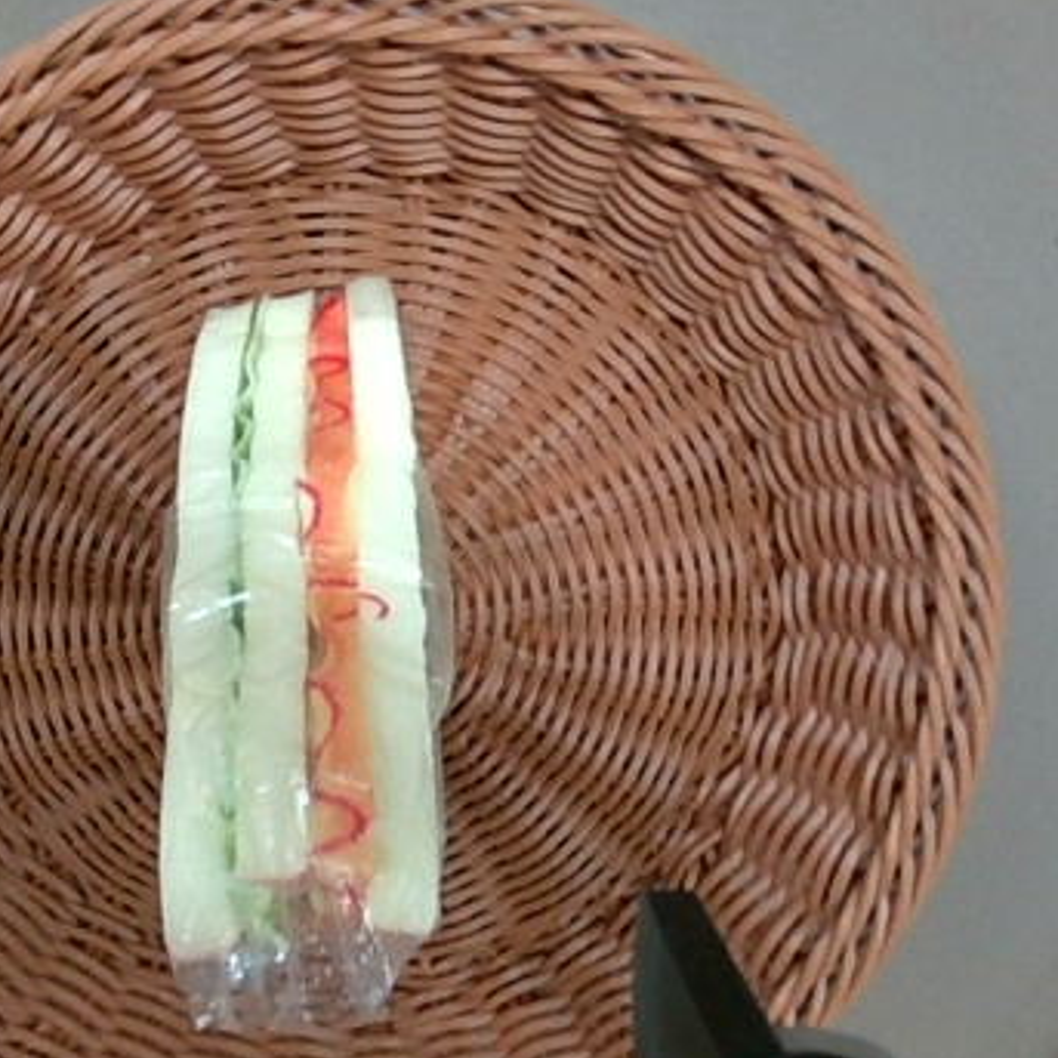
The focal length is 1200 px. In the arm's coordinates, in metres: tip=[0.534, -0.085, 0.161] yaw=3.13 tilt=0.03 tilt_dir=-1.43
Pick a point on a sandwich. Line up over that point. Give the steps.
Sandwich: at (303, 640)
Spot straight below the gripper: (310, 800)
Offset right in the picture ≈ -0.002 m
Offset up in the picture ≈ 0.025 m
Picture right, in the arm's axes = (cos(yaw), sin(yaw)) = (cos(3.13), sin(3.13)) = (-1.000, 0.012)
Picture up, in the arm's axes = (-sin(yaw), cos(yaw)) = (-0.012, -1.000)
Move = offset right × picture right + offset up × picture up = -0.002 × (-1.000, 0.012) + 0.025 × (-0.012, -1.000) = (0.002, -0.025) m
Target = tip + move = (0.534, -0.085) + (0.002, -0.025) = (0.536, -0.110) m
Length of the move = √(0.002² + (-0.025)²) = 0.025 m
Lined up before the move (within 0.02 m)? 0.025 ≥ 0.02, so no
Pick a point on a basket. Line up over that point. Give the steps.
Basket: at (714, 479)
Spot straight below the gripper: (310, 800)
Offset right in the picture ≈ 0.096 m
Offset up in the picture ≈ 0.044 m
Picture right, in the arm's axes = (cos(yaw), sin(yaw)) = (cos(3.13), sin(3.13)) = (-1.000, 0.012)
Picture up, in the arm's axes = (-sin(yaw), cos(yaw)) = (-0.012, -1.000)
Move = offset right × picture right + offset up × picture up = 0.096 × (-1.000, 0.012) + 0.044 × (-0.012, -1.000) = (-0.097, -0.043) m
Target = tip + move = (0.534, -0.085) + (-0.097, -0.043) = (0.437, -0.128) m
Length of the move = √((-0.097)² + (-0.043)²) = 0.106 m
Lined up before the move (within 0.02 m)? 0.106 ≥ 0.02, so no
